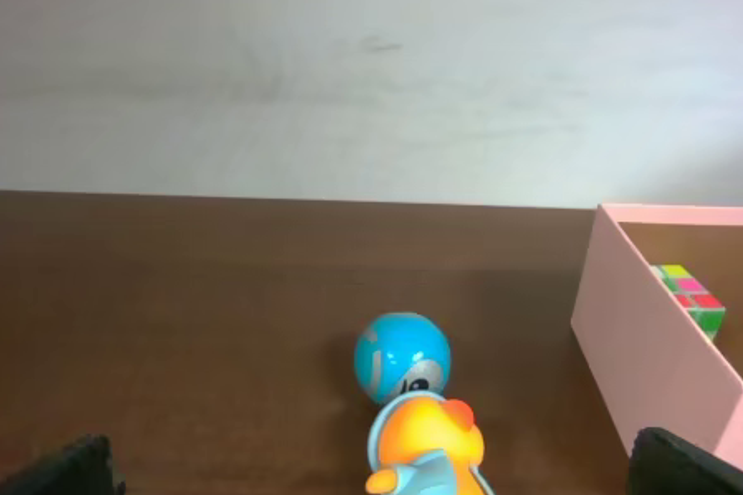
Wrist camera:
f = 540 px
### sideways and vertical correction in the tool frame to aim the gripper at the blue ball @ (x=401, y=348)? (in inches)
Move the gripper 0.5 in to the right and 4.2 in down.

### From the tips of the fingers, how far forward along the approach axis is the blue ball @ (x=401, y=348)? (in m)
Around 0.191 m to go.

